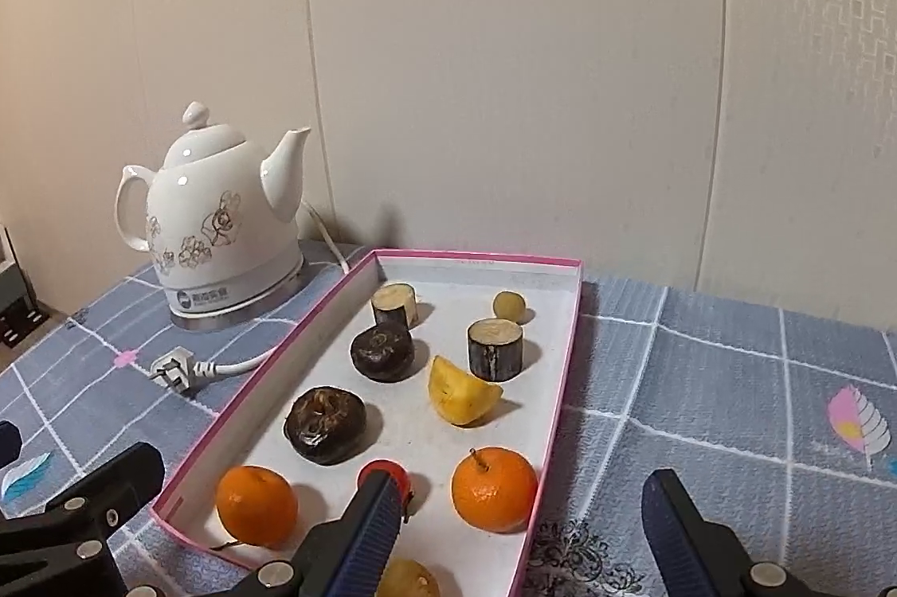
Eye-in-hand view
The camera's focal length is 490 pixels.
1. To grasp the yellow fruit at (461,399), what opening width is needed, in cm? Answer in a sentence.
To fit around the yellow fruit at (461,399), the fingers should spread 3.9 centimetres.
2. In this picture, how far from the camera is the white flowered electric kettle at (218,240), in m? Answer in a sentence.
The z-distance from the camera to the white flowered electric kettle at (218,240) is 0.349 metres.
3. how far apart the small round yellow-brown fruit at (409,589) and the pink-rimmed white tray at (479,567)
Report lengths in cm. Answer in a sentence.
The pink-rimmed white tray at (479,567) lies at a distance from the small round yellow-brown fruit at (409,589) of about 3.9 centimetres.
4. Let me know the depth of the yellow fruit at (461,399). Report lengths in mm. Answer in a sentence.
The range from the camera to the yellow fruit at (461,399) is 265 millimetres.
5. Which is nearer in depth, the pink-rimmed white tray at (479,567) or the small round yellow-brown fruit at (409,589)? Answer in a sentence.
Between the small round yellow-brown fruit at (409,589) and the pink-rimmed white tray at (479,567), the nearer to the camera turns out to be the small round yellow-brown fruit.
